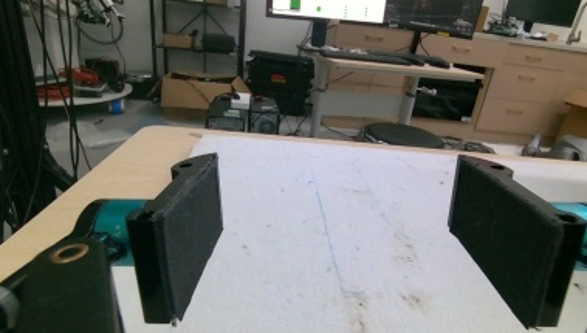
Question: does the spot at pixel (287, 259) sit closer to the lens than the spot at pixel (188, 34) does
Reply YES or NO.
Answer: YES

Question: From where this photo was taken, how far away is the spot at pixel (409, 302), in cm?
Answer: ~20 centimeters

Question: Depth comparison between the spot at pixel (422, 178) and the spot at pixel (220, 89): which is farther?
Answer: The spot at pixel (220, 89)

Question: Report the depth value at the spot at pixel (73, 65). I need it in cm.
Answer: ~257 centimeters

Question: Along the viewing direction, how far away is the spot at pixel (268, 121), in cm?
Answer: ~174 centimeters

